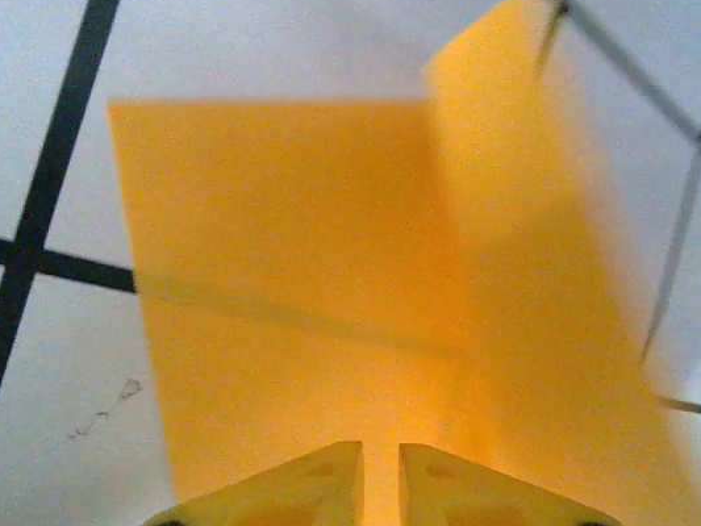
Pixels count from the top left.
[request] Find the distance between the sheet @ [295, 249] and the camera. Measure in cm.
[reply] Maybe 10.5 centimeters.
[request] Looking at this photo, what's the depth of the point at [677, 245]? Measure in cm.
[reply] 19.4 centimeters from the camera.
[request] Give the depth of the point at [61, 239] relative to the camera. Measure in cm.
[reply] Approximately 8.2 centimeters.
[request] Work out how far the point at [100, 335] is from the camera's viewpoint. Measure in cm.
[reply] Roughly 8.7 centimeters.
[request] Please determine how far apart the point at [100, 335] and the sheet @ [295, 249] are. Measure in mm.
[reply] About 38 millimeters, straight-line.
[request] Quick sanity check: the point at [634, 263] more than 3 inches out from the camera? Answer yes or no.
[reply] Yes
